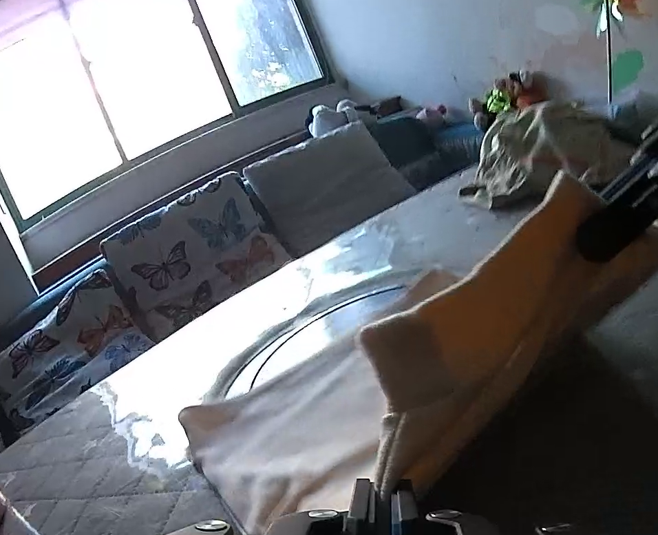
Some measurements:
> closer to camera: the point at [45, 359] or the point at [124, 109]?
The point at [45, 359] is nearer.
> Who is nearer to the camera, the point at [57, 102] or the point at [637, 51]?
The point at [637, 51].
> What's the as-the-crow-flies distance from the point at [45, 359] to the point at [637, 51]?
Roughly 2.28 metres in a straight line.
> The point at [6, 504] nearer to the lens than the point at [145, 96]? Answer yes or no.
Yes
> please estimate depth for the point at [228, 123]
About 2.82 metres.
